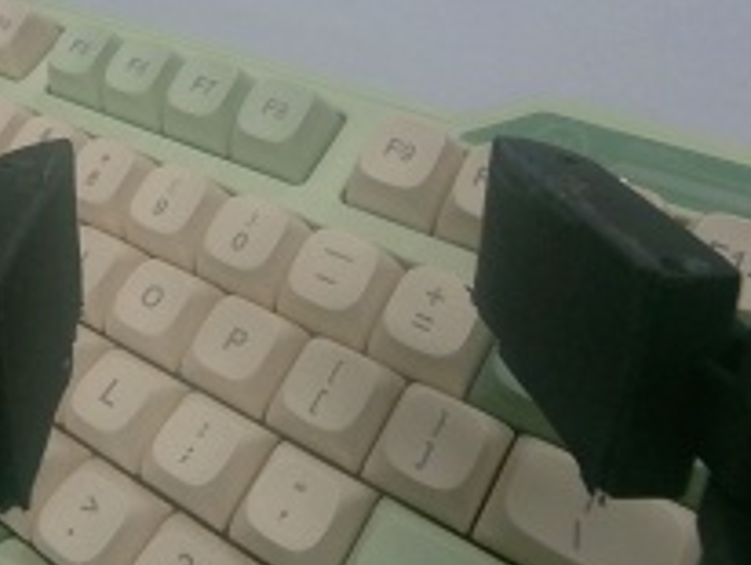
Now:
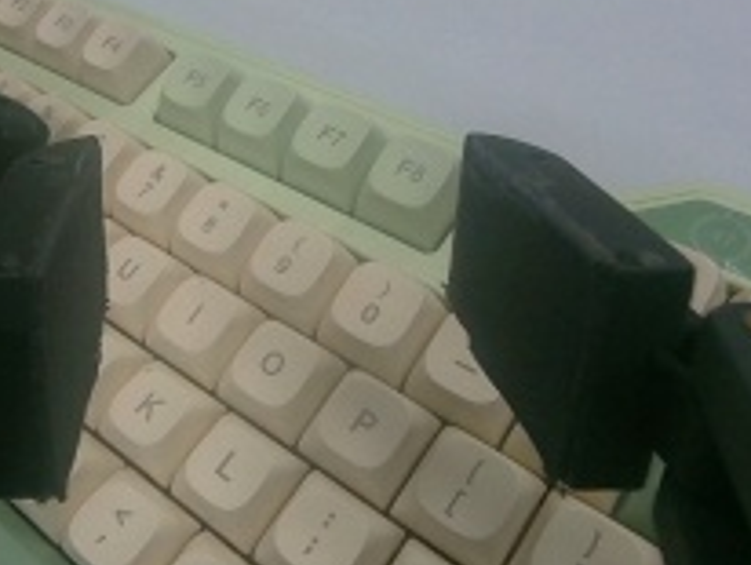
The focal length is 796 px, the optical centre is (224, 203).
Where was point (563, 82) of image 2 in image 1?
[440, 28]
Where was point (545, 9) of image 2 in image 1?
out of view
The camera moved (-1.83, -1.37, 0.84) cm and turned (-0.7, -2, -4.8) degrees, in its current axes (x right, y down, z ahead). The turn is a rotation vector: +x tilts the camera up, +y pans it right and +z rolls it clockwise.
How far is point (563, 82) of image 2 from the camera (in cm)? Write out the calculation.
Same point in image 1: (440, 28)
Lens distortion: small
Without the rotation = (440, 28) rotated by (0.7, 2, 4.8) degrees = (485, 36)
Parallax in x = 485 - 563 = -78 px
Pixels from centre = 485 - 224 = 261 px
Depth = (focal length * move right - pixels from centre * move ahead) / parallax = (796 * (-1.83) - 261 * 0.84) / (-78) = (-1456.68 - 219.24) / (-78) = -1675.92 / (-78) = 21.5 cm
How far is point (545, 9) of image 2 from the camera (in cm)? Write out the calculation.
Same point in image 1: out of view, so can't triangulate
Estimated depth ~ 23.2 cm
